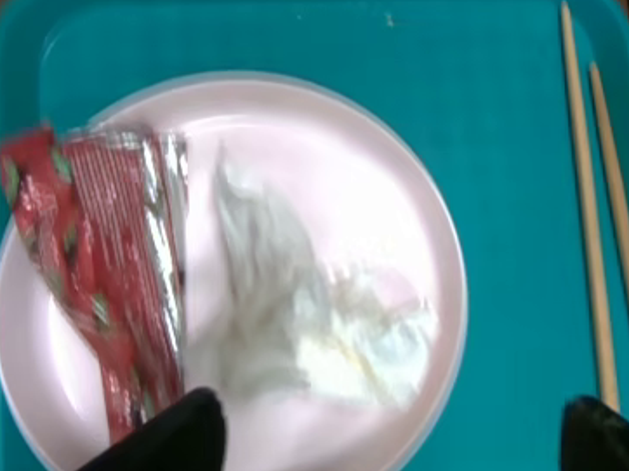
Operator: For the next grasp on the white tissue seen at 301,313, shift left or shift right?
Robot: For the white tissue seen at 301,313, it's left.
Operator: Can you tell me the distance from the gripper's fingers to the round white plate seen at 379,148?
Robot: I estimate 168 millimetres.
Operator: What's the spacing between the jaw tips and the crumpled red wrapper seen at 99,280?
Robot: 153 millimetres from the fingertips.
Operator: Going 80 millimetres along the direction the fingers point: short of the white tissue seen at 301,313 still?
Robot: Yes.
